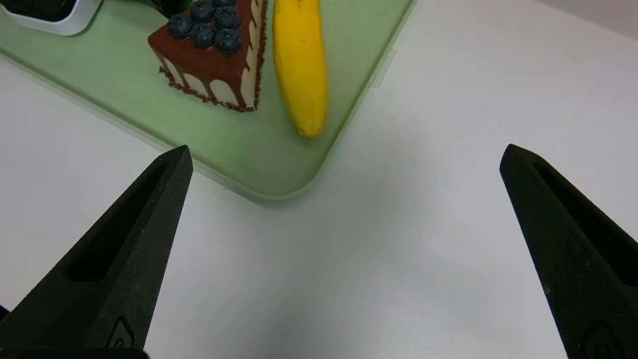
**Question:** What's the distance from my viewpoint to pixel (312, 208) in m? Number only.
**Answer:** 0.27

**Question:** Measure the straight-line distance from pixel (387, 279) to pixel (312, 208). I need it in m. Number only.
**Answer:** 0.07

**Question:** How far is pixel (483, 119) from where the picture was taken in m? Number only.
**Answer:** 0.28

**Question:** How far away from the viewer does pixel (571, 297) sit in m? Number only.
**Answer:** 0.08

**Question:** Please tell me the depth of pixel (33, 318) as seen from the camera. I need it in m. Number only.
**Answer:** 0.07

**Question:** how far away is pixel (102, 88) from the camera in this shot
I need it in m. Number only.
**Answer:** 0.29

